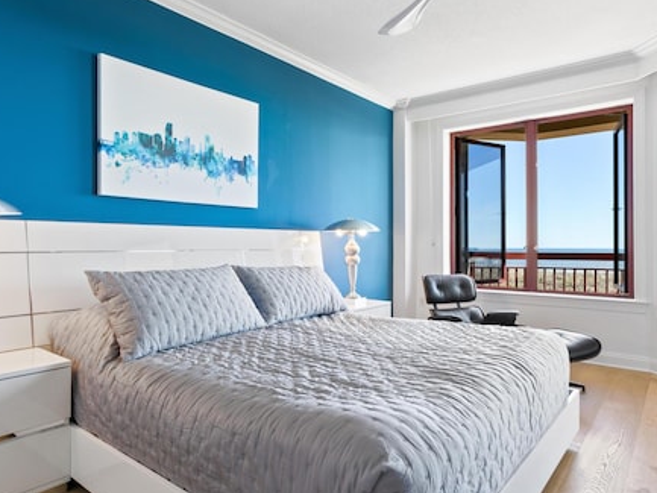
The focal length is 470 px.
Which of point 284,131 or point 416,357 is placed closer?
point 416,357

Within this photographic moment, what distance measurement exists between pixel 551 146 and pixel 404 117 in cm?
154

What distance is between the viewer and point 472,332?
2525mm

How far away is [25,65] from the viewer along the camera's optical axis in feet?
7.65

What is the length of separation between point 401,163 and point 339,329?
2.93 metres

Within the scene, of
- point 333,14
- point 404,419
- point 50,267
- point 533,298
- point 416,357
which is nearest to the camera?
point 404,419

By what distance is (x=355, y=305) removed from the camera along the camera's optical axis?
3750mm

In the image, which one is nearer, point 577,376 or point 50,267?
point 50,267

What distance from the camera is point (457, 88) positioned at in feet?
15.2

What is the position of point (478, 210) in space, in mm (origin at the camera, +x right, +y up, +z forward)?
(1671, 410, 5138)

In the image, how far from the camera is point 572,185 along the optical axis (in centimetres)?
452

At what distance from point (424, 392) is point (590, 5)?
283 centimetres

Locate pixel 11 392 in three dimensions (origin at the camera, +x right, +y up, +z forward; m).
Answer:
(-1.24, -0.57, 1.92)

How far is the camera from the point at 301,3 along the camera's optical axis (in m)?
2.93

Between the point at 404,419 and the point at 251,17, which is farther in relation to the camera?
the point at 251,17

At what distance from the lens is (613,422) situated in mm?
2833

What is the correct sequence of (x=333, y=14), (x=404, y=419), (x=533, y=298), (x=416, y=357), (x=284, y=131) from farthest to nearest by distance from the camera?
(x=533, y=298)
(x=284, y=131)
(x=333, y=14)
(x=416, y=357)
(x=404, y=419)

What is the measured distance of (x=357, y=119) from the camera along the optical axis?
14.9ft

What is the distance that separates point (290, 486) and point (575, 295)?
13.1ft

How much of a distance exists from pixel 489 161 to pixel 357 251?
2.10 meters

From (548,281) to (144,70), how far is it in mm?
4268

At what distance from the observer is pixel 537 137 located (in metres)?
4.69

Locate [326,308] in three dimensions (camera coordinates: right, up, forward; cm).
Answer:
(-1, -40, 310)
